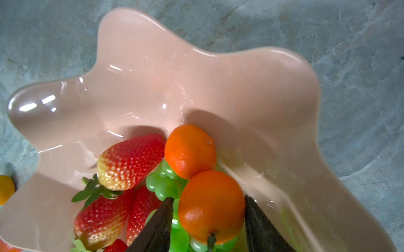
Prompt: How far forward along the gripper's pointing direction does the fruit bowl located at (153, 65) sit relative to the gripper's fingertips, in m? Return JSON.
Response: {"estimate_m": 0.040}

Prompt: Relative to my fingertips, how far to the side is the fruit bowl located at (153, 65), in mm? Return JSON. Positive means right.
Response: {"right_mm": -36}

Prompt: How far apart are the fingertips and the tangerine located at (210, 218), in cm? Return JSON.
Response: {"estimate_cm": 1.7}

